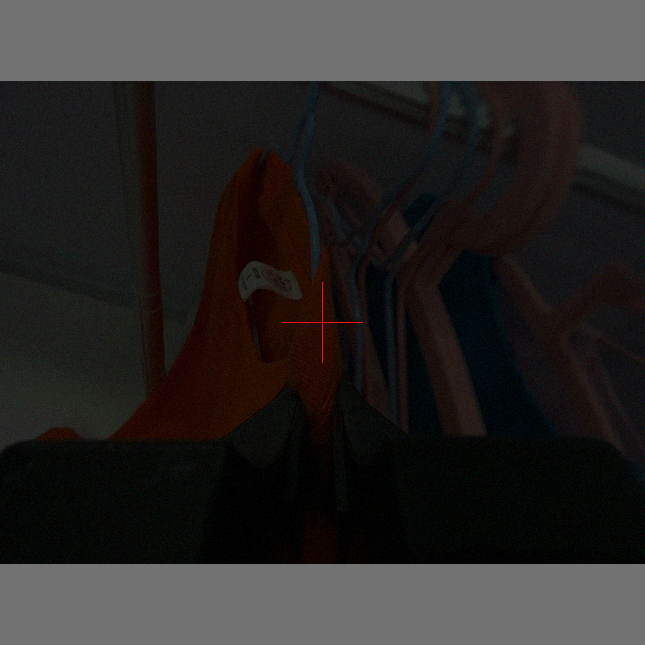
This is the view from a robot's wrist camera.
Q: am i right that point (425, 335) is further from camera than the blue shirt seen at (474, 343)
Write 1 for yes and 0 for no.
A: 0
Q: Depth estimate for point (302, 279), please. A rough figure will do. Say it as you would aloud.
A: eighteen centimetres
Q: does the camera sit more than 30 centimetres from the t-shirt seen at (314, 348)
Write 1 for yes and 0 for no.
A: 0
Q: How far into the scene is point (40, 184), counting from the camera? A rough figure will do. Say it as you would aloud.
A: fifty-one centimetres
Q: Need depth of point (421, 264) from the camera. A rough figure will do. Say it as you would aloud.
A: twenty-three centimetres
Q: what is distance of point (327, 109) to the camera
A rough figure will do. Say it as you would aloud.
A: thirty-eight centimetres
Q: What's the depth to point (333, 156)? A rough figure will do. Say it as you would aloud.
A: forty-two centimetres
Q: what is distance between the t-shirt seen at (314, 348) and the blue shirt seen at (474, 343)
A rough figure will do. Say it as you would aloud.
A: twenty centimetres
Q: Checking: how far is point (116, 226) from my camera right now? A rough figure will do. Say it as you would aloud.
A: fifty-four centimetres
